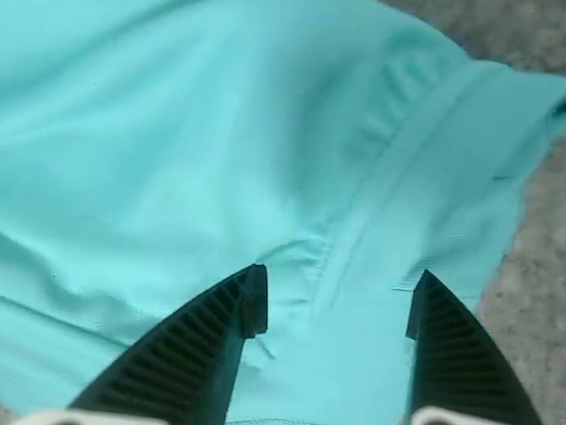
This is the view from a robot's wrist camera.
Prompt: Please report the distance between the lens and the surface at (197, 424). Reply in plain English.
Response: The surface at (197, 424) sits about 81 mm away.

Prompt: Please report the distance between the lens and the surface at (554, 71). Reply in plain English.
Response: The surface at (554, 71) sits about 136 mm away.

Prompt: Please report the distance between the lens and the surface at (558, 414). Reply in plain English.
Response: The surface at (558, 414) sits about 192 mm away.

Prompt: Please report the distance between the lens and the surface at (121, 412). Reply in plain English.
Response: The surface at (121, 412) sits about 81 mm away.

Prompt: Please report the distance between the lens and the surface at (441, 0). Reply in plain English.
Response: The surface at (441, 0) sits about 131 mm away.

Prompt: Please report the distance between the lens and the surface at (87, 396). Reply in plain English.
Response: The surface at (87, 396) sits about 84 mm away.

Prompt: How far back from the lens is the surface at (418, 9)? Reply in plain English.
Response: Somewhere near 133 mm.

